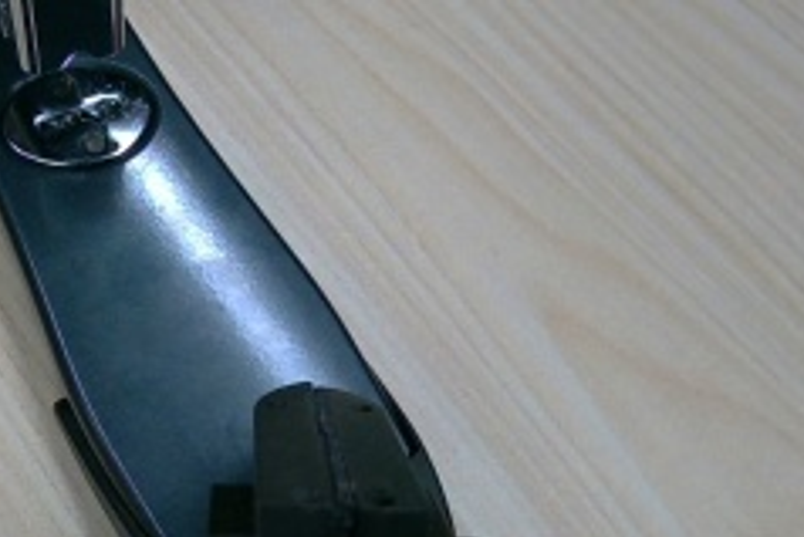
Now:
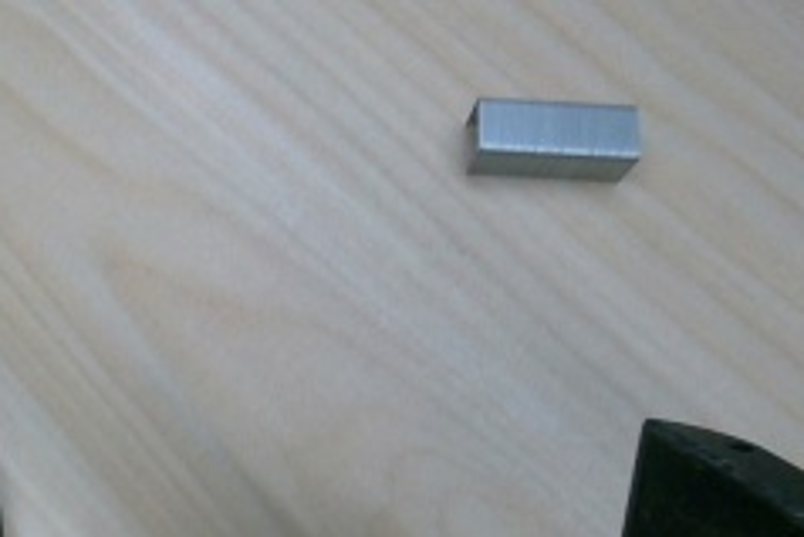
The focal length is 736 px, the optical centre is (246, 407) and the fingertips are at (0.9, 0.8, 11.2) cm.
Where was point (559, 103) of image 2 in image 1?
out of view
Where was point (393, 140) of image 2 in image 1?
[800, 257]
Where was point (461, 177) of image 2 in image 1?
out of view
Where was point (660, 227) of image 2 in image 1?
out of view
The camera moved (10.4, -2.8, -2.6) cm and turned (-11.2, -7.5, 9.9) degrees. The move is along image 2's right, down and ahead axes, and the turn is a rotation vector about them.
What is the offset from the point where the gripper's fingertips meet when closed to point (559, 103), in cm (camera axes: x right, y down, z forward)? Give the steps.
Match in image 1: out of view, so can't triangulate
Estimated depth ≈ 15.3 cm
Right of the camera = (x - centre x) · depth / focal length = (559 - 246) · 15.3 / 736 = 6.5 cm
Down from the camera = (y - centre y) · depth / focal length = (103 - 407) · 15.3 / 736 = -6.3 cm
Offset = (right, down, depth) - fingertips = (6.5, -6.3, 15.3) - (0.9, 0.8, 11.2) = (5.6, -7.1, 4.1) cm
Between the fingers? no
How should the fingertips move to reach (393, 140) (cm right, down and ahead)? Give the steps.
Match in image 1: (800, 257)
Lens distortion: small
With the camera's turn undone = (800, 257) rotated by (11.2, 7.5, -9.9) degrees = (968, -56)
Disparity in x = 968 - 393 = 575 px
Pixels from centre = 968 - 246 = 722 px
Depth = (focal length · move right - pixels from centre · move ahead) / disparity = (736 · 10.4 - 722 · (-2.6)) / 575 = (7654.4 - (-1877.2)) / 575 = 9531.6 / 575 = 16.6 cm
Right of the camera = (x - centre x) · depth / focal length = (393 - 246) · 16.6 / 736 = 3.3 cm
Down from the camera = (y - centre y) · depth / focal length = (140 - 407) · 16.6 / 736 = -6.0 cm
Offset = (right, down, depth) - fingertips = (3.3, -6.0, 16.6) - (0.9, 0.8, 11.2) = (2.4, -6.8, 5.4) cm
Between the fingers? no
